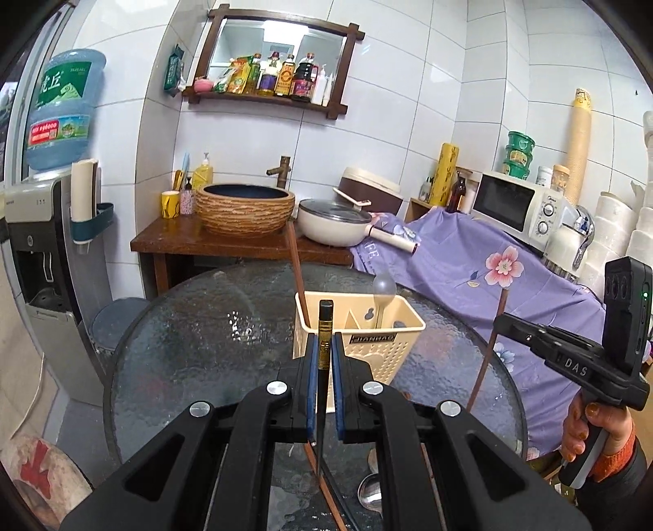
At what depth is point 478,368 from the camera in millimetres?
435

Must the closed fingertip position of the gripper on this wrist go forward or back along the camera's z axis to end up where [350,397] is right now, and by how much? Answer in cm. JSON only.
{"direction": "back", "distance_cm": 5.6}

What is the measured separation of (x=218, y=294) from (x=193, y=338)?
150 millimetres

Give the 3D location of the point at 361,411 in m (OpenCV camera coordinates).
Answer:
(0.011, 0.042, 0.070)

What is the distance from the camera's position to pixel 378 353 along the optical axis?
268 mm

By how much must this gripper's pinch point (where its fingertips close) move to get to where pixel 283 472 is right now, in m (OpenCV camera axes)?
(-0.049, 0.192, 0.089)

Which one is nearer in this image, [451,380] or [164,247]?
[451,380]

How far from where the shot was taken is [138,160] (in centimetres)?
60.3

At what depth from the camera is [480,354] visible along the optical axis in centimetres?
47.8

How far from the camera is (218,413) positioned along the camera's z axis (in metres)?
0.067

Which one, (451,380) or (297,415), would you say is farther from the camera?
(451,380)

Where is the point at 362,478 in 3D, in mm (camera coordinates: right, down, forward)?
(44, 243, 225)

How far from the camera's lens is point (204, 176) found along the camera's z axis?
95.8 cm

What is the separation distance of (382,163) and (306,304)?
1170 mm

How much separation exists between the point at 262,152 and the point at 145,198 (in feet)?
1.872

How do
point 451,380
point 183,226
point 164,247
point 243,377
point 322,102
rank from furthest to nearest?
point 322,102 > point 183,226 > point 164,247 > point 451,380 > point 243,377

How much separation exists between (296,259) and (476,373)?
43.4cm

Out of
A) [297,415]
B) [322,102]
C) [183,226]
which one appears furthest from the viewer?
[322,102]

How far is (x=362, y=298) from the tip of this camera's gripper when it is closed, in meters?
0.188

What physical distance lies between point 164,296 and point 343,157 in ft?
3.404

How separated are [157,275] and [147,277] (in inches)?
4.61

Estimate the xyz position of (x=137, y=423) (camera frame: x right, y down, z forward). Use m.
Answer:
(-0.242, 0.190, 0.210)

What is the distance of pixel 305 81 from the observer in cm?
83.0

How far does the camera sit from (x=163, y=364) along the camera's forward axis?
1.020 feet

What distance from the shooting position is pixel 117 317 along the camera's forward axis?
0.649 metres

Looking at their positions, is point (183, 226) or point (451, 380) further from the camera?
point (183, 226)

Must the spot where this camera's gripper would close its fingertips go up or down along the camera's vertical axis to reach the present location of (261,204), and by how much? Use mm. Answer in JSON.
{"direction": "up", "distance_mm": 262}
